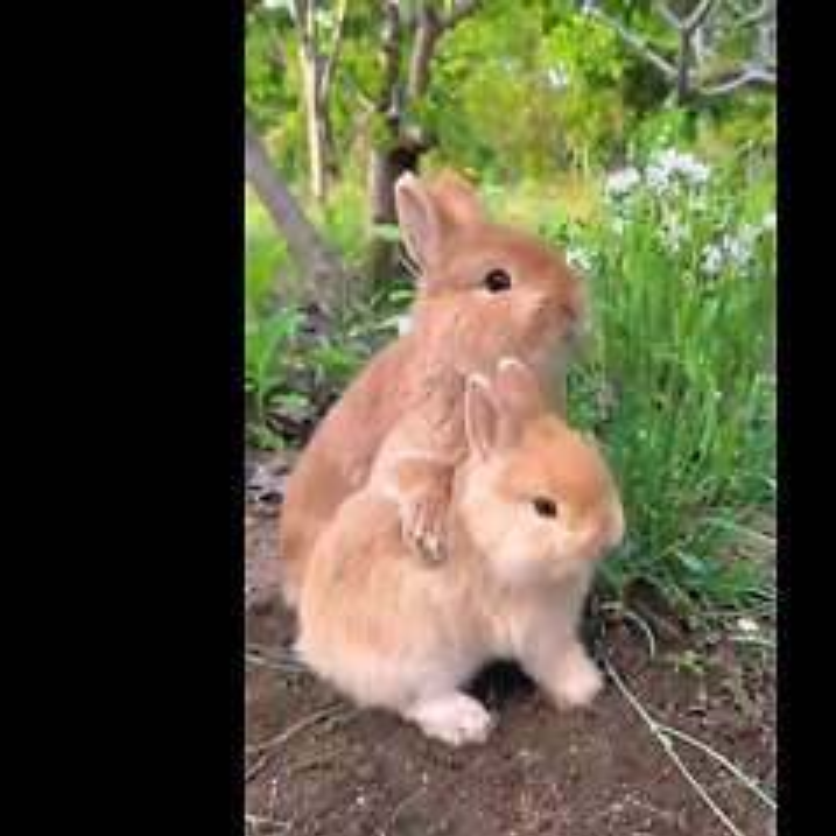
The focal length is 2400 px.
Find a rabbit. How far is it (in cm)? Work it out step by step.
Location: (435, 369)
Edges: (292, 606), (519, 232)
Apparent size = sqrt((519 - 292)^2 + (606 - 232)^2) = 437 px
True size ≈ 22.0 cm
Depth = focal length * true size / apparent size = 2400 * 22.0 / 437 = 120.8 cm
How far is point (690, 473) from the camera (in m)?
1.221
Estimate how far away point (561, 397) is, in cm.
120.8
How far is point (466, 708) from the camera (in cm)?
118.8
